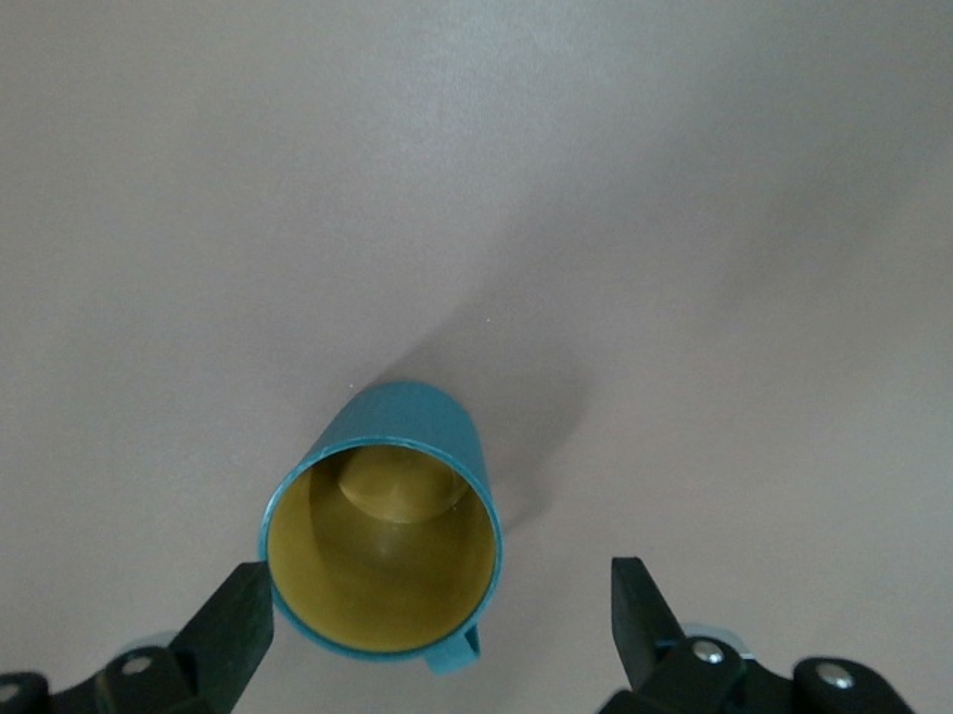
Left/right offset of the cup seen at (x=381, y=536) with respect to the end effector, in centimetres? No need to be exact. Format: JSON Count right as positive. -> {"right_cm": -3}
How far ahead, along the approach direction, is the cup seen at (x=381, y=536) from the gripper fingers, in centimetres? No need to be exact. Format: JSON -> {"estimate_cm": 9}
